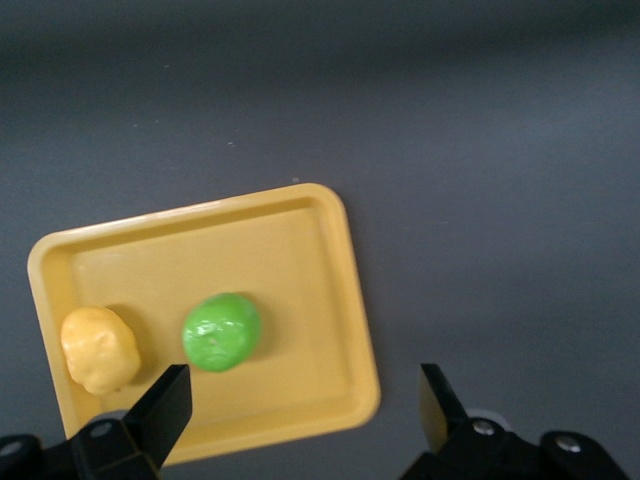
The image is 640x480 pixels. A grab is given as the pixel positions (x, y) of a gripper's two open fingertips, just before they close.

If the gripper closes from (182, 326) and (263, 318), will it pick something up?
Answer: Yes

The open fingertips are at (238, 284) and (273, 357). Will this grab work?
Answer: No

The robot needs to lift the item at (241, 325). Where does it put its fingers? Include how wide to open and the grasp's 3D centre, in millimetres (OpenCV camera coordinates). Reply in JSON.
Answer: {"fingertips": [[188, 302], [258, 355]], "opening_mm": 90, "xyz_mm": [-101, 90, 396]}

